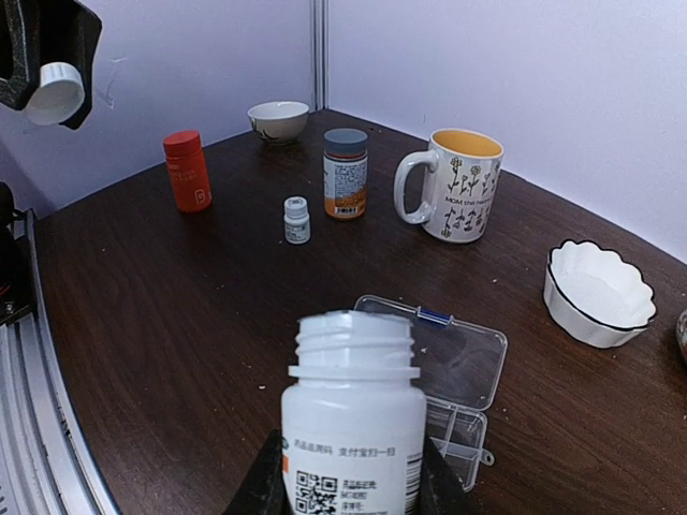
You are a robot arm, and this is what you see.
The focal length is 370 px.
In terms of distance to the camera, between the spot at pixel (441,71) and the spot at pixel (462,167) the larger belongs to the spot at pixel (441,71).
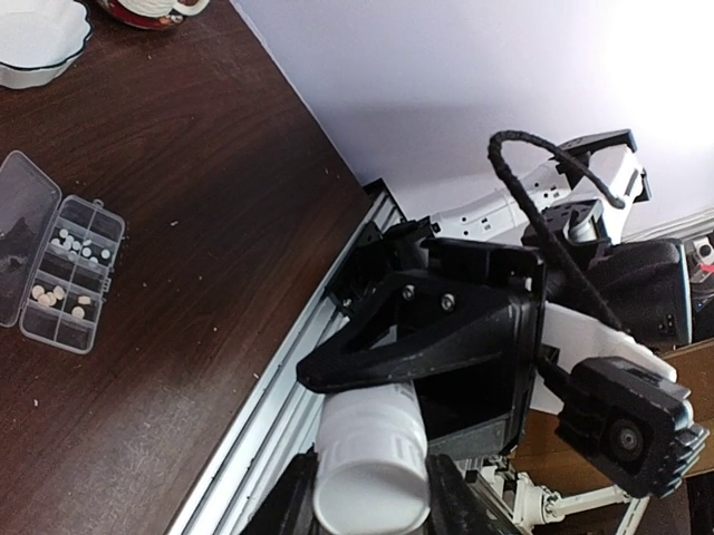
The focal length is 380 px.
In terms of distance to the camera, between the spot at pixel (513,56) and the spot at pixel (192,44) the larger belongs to the spot at pixel (513,56).
